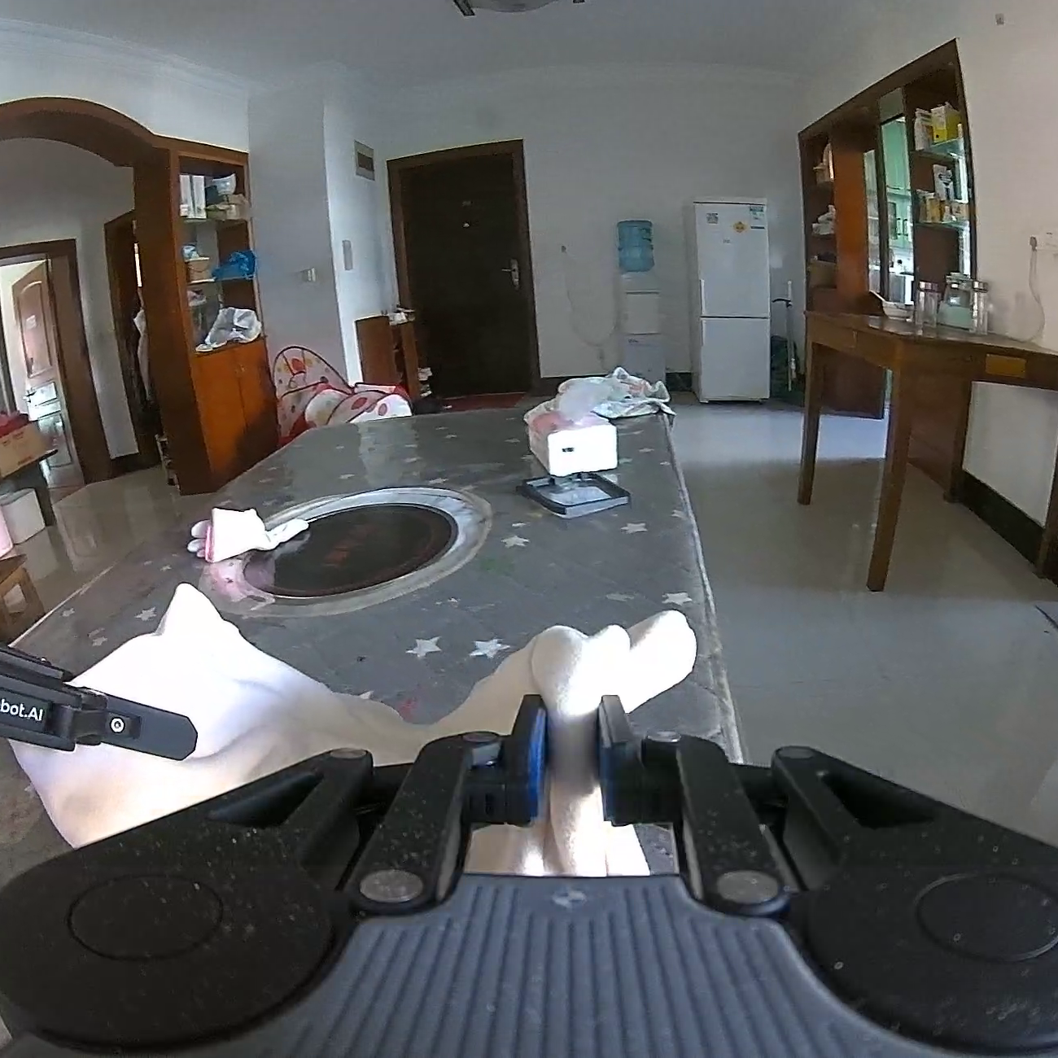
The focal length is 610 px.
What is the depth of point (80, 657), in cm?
41.9
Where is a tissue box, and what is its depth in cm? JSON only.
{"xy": [566, 446], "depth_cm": 71.4}
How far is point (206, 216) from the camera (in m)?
2.789
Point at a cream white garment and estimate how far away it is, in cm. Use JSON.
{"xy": [259, 714], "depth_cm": 21.3}
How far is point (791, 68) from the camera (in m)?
3.150
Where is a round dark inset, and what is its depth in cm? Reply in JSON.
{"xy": [354, 548], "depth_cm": 59.7}
